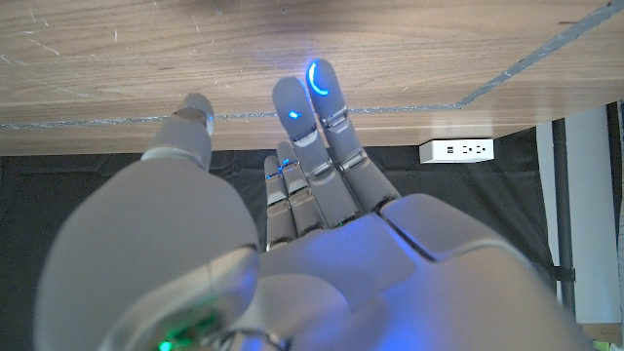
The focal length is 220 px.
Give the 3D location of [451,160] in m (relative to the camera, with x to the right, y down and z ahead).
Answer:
(0.343, -0.044, 0.517)

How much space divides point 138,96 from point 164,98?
0.094ft

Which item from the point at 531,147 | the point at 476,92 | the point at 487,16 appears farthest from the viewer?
the point at 531,147

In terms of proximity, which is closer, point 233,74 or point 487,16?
point 487,16

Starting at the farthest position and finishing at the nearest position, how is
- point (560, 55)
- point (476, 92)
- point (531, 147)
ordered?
point (531, 147), point (476, 92), point (560, 55)

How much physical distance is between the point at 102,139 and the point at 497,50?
67.8 centimetres

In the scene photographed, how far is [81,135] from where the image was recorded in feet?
1.435

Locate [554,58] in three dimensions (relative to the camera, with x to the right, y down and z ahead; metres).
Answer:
(0.231, -0.105, 0.204)

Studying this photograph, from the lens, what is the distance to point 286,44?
18.2cm

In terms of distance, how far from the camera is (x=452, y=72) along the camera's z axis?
0.226 metres

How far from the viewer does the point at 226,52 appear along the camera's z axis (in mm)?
191

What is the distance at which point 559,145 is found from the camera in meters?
0.464

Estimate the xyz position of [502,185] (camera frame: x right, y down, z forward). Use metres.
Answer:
(0.472, 0.011, 0.526)

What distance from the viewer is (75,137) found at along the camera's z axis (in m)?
0.459

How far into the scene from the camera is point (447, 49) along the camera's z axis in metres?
0.190

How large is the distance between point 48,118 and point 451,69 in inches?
22.60

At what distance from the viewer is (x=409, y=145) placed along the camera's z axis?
580 mm

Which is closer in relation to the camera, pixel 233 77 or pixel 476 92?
pixel 233 77

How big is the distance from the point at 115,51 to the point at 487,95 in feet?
1.340

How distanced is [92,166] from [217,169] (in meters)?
0.381

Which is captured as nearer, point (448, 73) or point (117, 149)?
point (448, 73)

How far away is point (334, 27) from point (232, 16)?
74mm

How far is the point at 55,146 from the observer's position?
537mm
